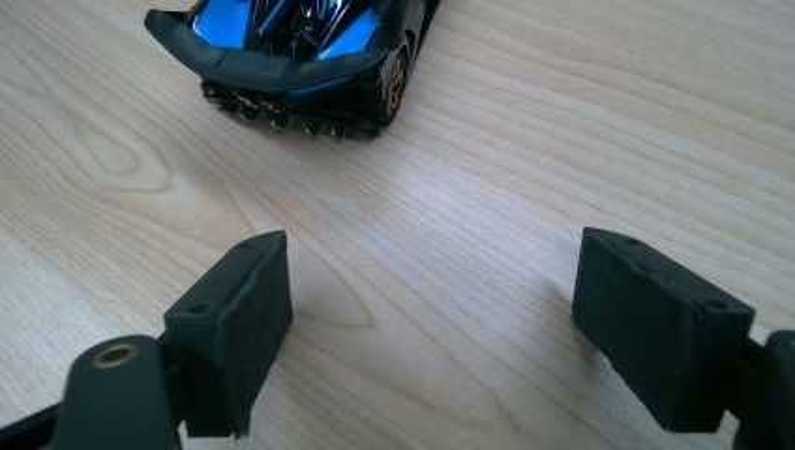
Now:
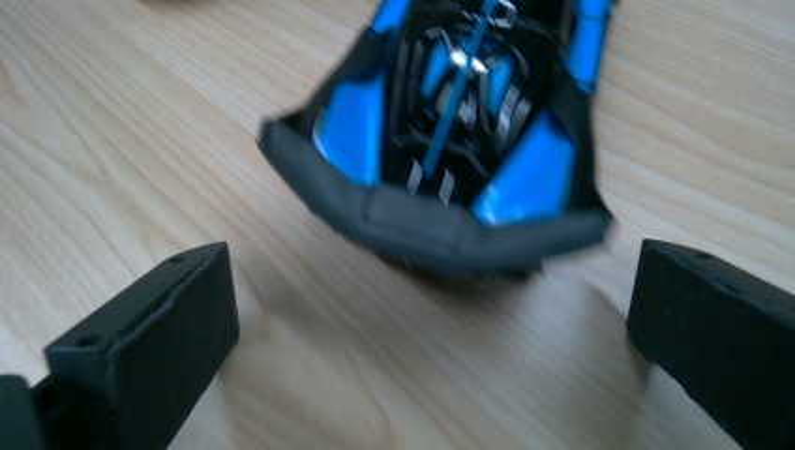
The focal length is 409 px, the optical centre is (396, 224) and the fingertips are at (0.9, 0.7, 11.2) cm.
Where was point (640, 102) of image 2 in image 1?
[482, 24]
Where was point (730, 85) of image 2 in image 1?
[554, 10]
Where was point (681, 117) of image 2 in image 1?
[512, 32]
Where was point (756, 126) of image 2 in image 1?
[569, 36]
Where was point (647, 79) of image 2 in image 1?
[491, 9]
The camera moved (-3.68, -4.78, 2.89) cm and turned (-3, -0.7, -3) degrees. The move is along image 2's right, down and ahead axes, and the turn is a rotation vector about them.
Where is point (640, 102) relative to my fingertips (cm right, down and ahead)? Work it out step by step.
Match in image 1: (482, 24)
Lens distortion: small
Corrected for the turn = (482, 24) rotated by (3, 0.7, 3) degrees = (501, 1)
Disparity in x = 501 - 640 = -139 px
Pixels from centre = 501 - 396 = 105 px
Depth = (focal length * move right - pixels from centre * move ahead) / disparity = (409 * (-3.68) - 105 * 2.89) / (-139) = (-1505.12 - 303.45) / (-139) = -1808.57 / (-139) = 13.0 cm
Right of the camera = (x - centre x) * depth / focal length = (640 - 396) * 13.0 / 409 = 7.8 cm
Down from the camera = (y - centre y) * depth / focal length = (102 - 224) * 13.0 / 409 = -3.9 cm
From the fingertips = (right, down, depth) - fingertips = (7.8, -3.9, 13.0) - (0.9, 0.7, 11.2) = (6.9, -4.6, 1.8) cm
If I closed now, would that point be between the fingertips? no
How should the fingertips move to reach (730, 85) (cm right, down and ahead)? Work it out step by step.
Match in image 1: (554, 10)
Lens distortion: small
Corrected for the turn = (554, 10) rotated by (3, 0.7, 3) degrees = (576, -10)
Disparity in x = 576 - 730 = -154 px
Pixels from centre = 576 - 396 = 180 px
Depth = (focal length * move right - pixels from centre * move ahead) / disparity = (409 * (-3.68) - 180 * 2.89) / (-154) = (-1505.12 - 520.2) / (-154) = -2025.32 / (-154) = 13.2 cm
Right of the camera = (x - centre x) * depth / focal length = (730 - 396) * 13.2 / 409 = 10.8 cm
Down from the camera = (y - centre y) * depth / focal length = (85 - 224) * 13.2 / 409 = -4.5 cm
From the fingertips = (right, down, depth) - fingertips = (10.8, -4.5, 13.2) - (0.9, 0.7, 11.2) = (9.9, -5.2, 2.0) cm
If I closed now, would that point be between the fingertips? no
